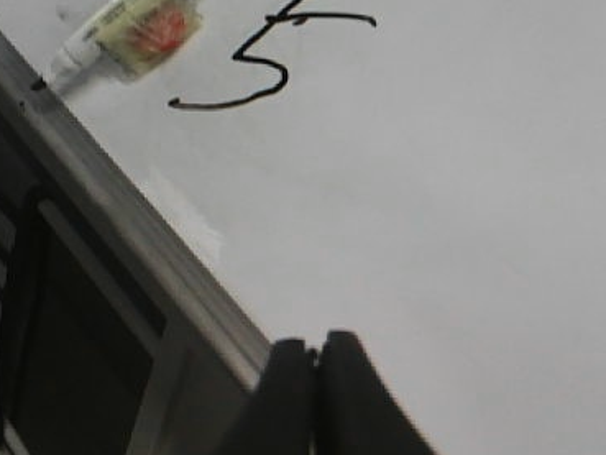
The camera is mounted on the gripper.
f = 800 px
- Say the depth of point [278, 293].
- 332 millimeters
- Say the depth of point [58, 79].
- 406 millimeters
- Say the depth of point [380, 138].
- 338 millimeters
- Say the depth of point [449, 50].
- 340 millimeters
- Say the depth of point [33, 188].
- 510 millimeters
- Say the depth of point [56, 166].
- 391 millimeters
